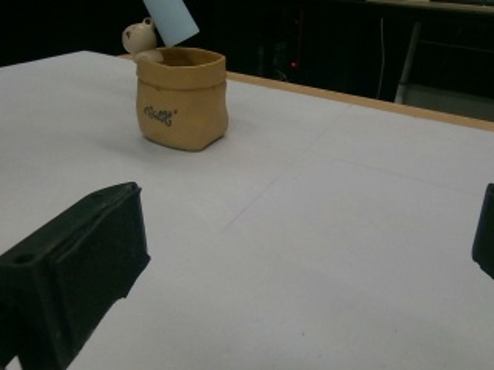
The pouch-shaped holder has a width of 7.6 cm.
Measured from the camera, the pouch-shaped holder is 27.2 cm away.
